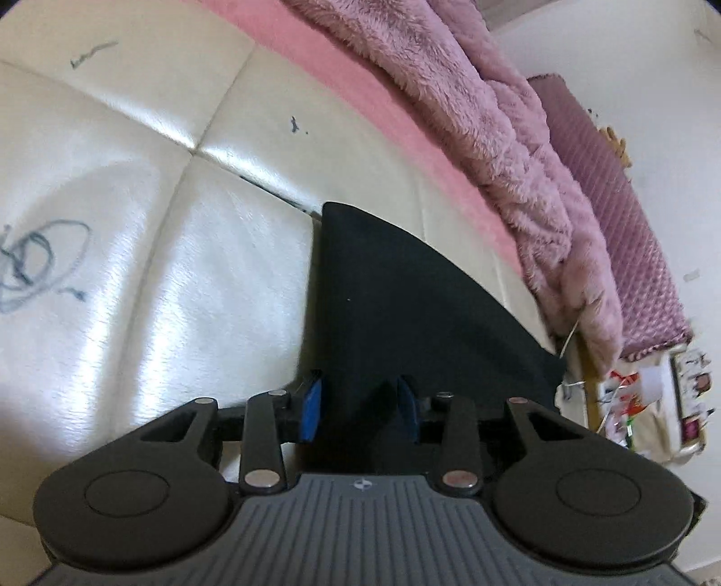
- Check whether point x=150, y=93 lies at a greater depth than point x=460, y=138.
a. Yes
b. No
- b.
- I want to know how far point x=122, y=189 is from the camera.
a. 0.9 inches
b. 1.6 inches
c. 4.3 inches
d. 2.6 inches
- c.
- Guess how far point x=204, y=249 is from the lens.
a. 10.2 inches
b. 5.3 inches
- b.
